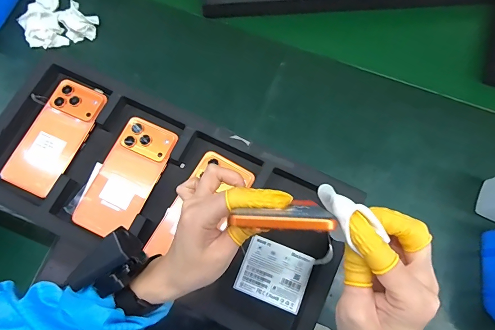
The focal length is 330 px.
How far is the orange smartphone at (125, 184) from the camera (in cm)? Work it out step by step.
Opposite edges: (157, 125), (93, 233)
Physical size across the view ≈ 16.8 cm
Size in the image = √((157 - 93)² + (233 - 125)²) = 126 px
Distance from the camera = focal length · physical size / size in the image = 330 · 16.8 / 126 = 44.0 cm
